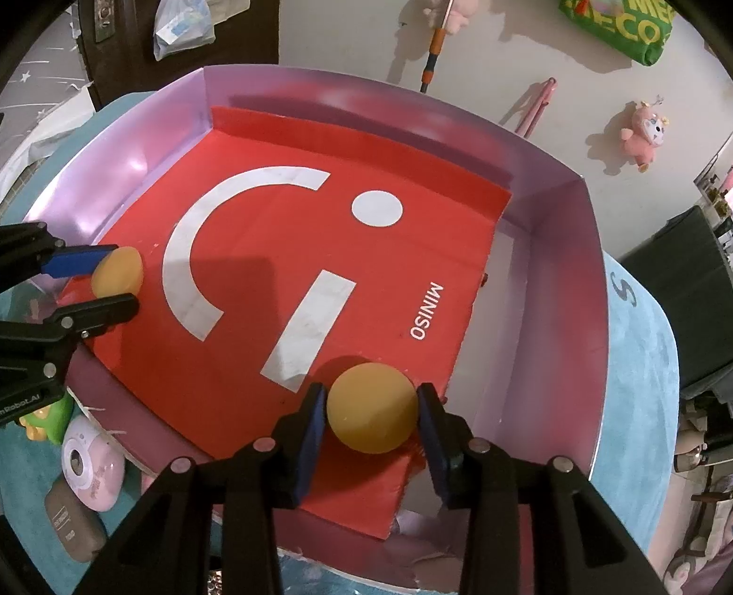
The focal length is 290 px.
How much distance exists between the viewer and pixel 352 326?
5.61 inches

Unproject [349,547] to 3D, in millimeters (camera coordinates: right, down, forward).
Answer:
(-7, 97, 81)

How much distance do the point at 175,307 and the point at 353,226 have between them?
4.49 inches

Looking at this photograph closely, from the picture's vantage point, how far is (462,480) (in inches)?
2.47

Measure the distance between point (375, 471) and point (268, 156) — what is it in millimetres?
218

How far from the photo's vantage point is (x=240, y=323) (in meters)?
0.137

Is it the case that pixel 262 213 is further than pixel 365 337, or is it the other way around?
pixel 262 213

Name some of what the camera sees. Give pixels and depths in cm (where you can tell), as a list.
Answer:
- green toy (47,418)
- brown case (73,524)
- box (558,284): 13.2 cm

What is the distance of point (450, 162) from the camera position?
0.168 meters

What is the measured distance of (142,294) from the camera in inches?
5.29

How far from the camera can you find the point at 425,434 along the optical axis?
94 millimetres

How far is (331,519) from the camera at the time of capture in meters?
0.097

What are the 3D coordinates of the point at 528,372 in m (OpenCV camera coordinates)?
(0.082, 0.037, 0.125)

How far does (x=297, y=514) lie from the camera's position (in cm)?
9.6

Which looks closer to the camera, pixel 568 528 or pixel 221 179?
pixel 568 528

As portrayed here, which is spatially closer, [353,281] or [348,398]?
[348,398]

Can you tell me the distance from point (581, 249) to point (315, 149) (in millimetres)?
187

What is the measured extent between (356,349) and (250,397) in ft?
0.184
